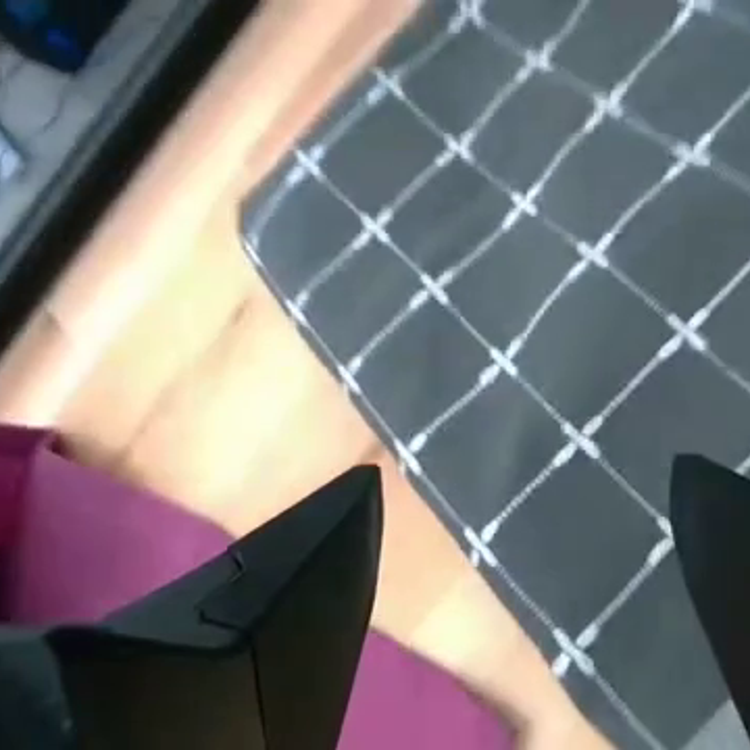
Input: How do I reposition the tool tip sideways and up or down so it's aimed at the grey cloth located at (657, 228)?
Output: The move is 3.8 cm right and 3.4 cm up.
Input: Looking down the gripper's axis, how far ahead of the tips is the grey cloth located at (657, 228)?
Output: Still 7.6 cm.
